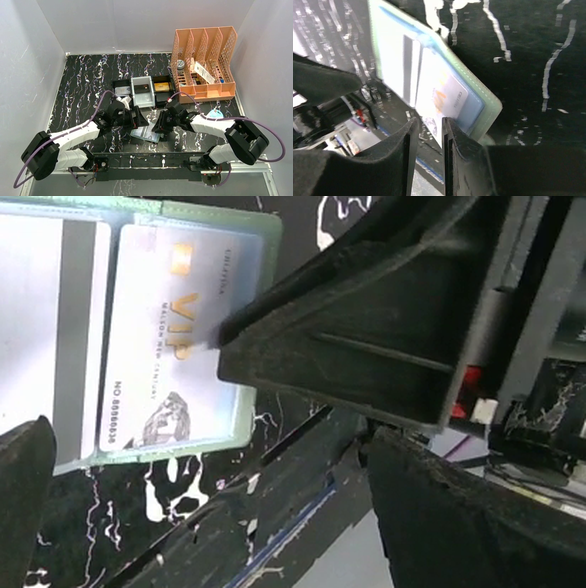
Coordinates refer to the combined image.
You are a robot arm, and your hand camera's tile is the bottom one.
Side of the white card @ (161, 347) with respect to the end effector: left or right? Left
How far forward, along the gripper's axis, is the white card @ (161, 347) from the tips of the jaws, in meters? 0.062 meters
